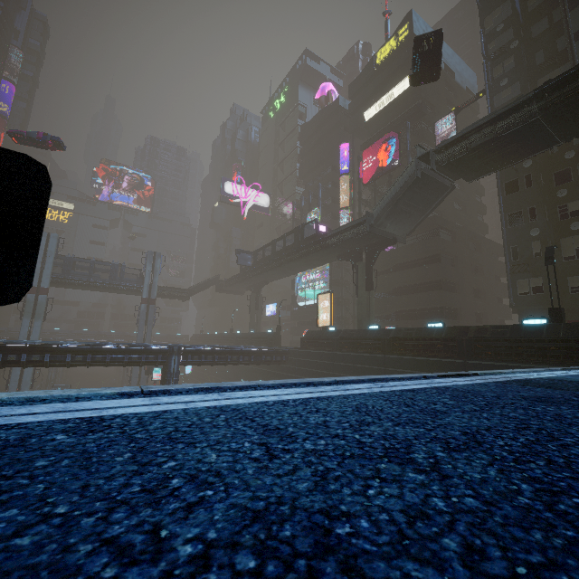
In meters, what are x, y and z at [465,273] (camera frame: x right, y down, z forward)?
(20.61, -1.85, 33.91)

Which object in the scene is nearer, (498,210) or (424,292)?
(424,292)

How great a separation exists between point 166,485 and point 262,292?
7457 centimetres

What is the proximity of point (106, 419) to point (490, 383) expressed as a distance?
5.14m

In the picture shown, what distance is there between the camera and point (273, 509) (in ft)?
2.95

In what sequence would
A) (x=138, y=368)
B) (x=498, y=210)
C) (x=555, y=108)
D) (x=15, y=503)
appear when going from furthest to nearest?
(x=498, y=210) > (x=138, y=368) > (x=555, y=108) > (x=15, y=503)

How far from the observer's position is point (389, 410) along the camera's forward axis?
2.36 m

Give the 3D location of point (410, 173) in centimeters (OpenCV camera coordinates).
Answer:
(1004, -966, 2406)

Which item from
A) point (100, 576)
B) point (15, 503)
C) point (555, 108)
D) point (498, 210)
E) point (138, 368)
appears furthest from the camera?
point (498, 210)

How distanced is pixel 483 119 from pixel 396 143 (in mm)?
18086

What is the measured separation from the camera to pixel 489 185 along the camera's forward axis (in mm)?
69562

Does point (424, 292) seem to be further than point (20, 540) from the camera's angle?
Yes

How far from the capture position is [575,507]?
3.18 feet

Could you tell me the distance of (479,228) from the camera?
40562mm

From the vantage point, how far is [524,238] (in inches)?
950

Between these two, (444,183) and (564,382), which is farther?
(444,183)

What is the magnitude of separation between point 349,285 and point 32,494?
48.0 metres

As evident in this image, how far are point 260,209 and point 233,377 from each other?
45.7 m

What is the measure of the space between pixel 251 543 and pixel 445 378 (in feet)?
18.0

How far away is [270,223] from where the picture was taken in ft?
252

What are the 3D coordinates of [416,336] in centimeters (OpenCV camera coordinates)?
(923, 345, 2102)

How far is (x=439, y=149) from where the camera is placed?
21312mm

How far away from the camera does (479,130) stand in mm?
19234
